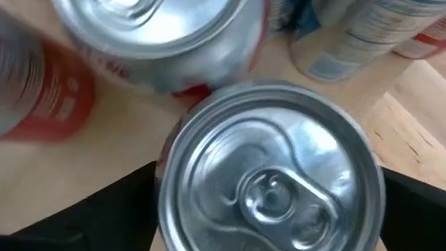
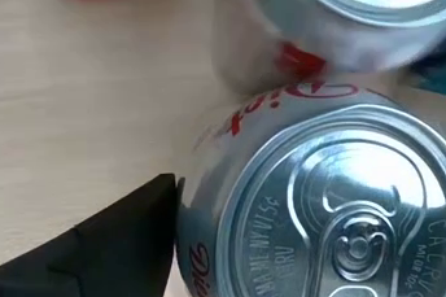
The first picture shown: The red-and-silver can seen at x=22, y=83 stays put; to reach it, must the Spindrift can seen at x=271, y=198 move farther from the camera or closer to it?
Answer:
Farther.
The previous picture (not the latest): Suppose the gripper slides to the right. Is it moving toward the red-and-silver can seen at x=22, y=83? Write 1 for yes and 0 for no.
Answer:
0
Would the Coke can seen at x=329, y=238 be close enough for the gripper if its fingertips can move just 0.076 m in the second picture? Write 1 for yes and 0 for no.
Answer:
1
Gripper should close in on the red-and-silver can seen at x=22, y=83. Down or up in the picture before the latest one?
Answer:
Up.
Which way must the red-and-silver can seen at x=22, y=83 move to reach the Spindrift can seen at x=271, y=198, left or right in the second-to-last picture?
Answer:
Right.
